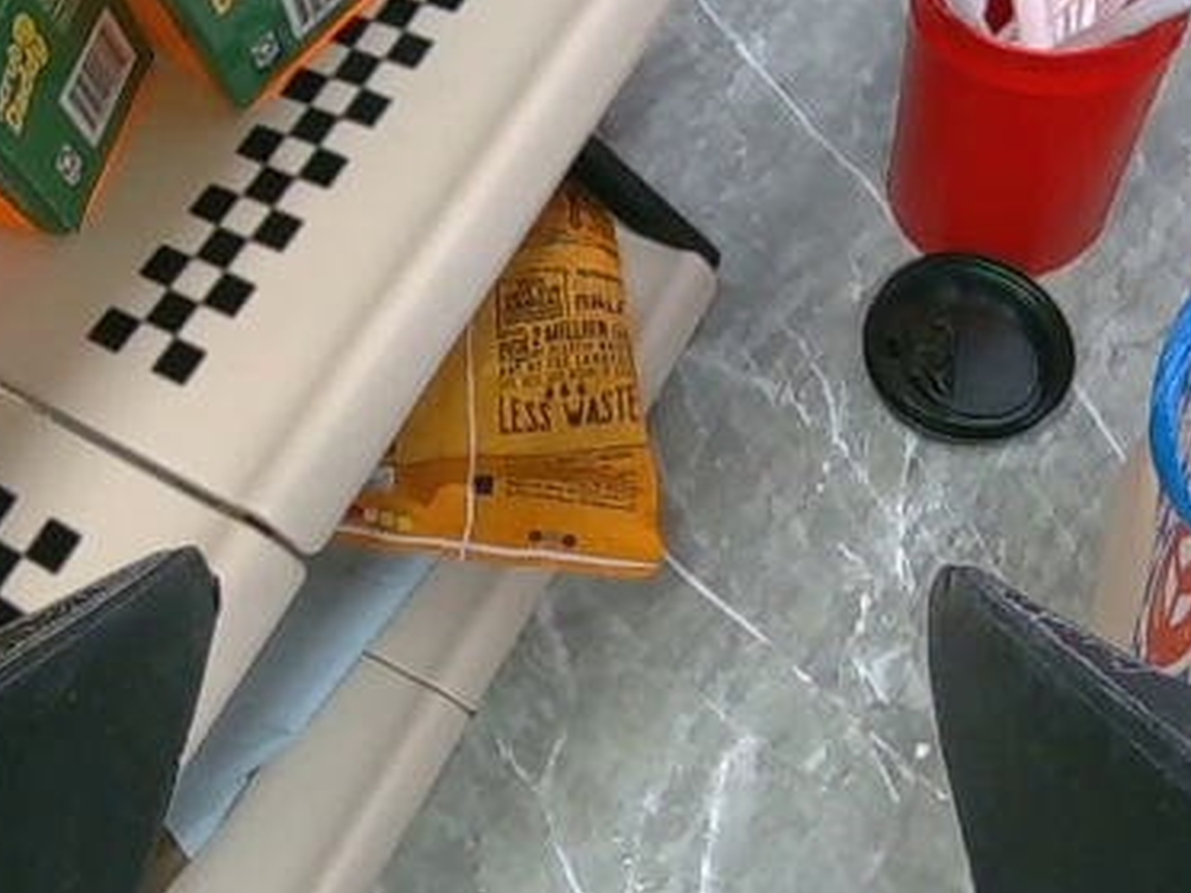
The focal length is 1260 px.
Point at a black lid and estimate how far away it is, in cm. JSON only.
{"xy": [971, 344], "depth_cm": 56.0}
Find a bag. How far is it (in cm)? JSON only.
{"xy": [523, 462], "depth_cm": 51.6}
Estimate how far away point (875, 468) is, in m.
0.560
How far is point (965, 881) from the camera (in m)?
0.486
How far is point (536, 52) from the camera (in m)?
0.383
